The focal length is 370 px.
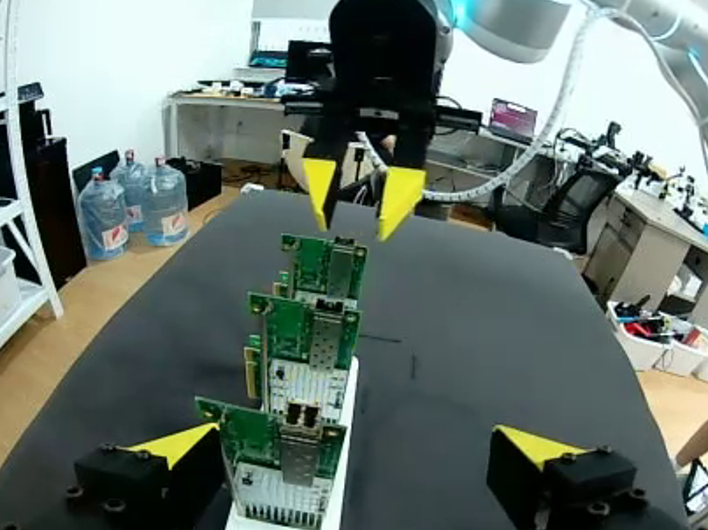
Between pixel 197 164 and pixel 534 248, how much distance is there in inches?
92.63

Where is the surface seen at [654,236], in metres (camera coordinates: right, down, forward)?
(1.552, -0.190, 1.449)

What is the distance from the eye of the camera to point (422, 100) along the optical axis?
0.748ft

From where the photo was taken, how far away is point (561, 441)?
0.30 meters

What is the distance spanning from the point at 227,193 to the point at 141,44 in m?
1.33

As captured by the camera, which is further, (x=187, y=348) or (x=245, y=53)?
(x=245, y=53)

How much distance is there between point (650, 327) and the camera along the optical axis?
148.2 cm

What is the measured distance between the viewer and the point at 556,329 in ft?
1.53

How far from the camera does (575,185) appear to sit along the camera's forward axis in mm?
1591

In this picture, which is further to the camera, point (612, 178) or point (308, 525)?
point (612, 178)

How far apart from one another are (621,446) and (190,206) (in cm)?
250.5

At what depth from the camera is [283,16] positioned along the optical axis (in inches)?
103.68

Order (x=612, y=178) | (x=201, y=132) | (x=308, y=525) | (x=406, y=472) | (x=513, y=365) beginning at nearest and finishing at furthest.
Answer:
(x=308, y=525) < (x=406, y=472) < (x=513, y=365) < (x=612, y=178) < (x=201, y=132)

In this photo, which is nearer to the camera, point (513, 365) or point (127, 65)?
point (513, 365)

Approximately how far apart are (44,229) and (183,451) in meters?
1.87

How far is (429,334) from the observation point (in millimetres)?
426

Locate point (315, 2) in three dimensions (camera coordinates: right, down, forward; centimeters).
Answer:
(-32.0, -222.1, 252.8)

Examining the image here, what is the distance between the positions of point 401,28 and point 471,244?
1.651ft

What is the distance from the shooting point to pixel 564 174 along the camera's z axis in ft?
7.52

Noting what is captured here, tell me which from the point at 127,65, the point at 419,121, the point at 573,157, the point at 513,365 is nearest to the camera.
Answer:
the point at 419,121

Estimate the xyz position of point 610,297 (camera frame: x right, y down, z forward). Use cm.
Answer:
(138.6, 14.6, 164.8)

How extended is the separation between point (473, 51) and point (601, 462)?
3.13 metres

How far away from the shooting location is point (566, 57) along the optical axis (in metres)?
2.27
